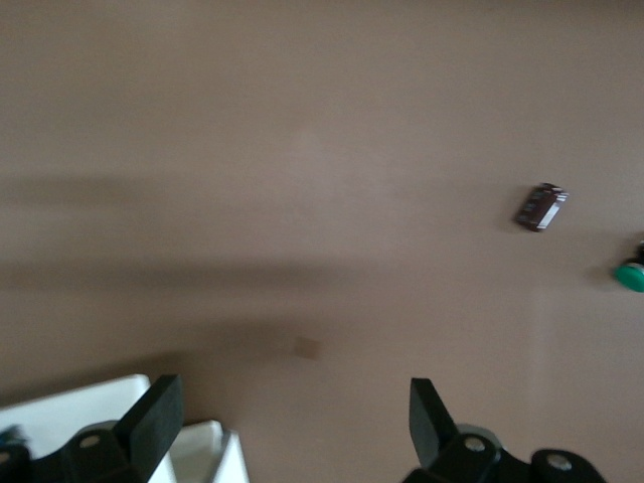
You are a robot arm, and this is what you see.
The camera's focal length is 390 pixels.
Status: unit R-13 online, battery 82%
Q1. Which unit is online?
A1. Unit R-13

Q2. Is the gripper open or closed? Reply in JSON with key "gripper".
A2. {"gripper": "open"}

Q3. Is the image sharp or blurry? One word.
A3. Blurry

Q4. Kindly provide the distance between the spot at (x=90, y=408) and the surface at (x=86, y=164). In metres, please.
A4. About 0.273 m apart.

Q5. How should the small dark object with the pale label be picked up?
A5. Grip it gently across its narrow sides and lift it straight up.

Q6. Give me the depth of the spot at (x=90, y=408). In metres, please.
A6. I'd say 0.308 m.

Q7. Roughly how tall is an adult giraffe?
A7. About 5 metres

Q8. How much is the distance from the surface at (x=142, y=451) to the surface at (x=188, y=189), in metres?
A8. Roughly 0.367 m.

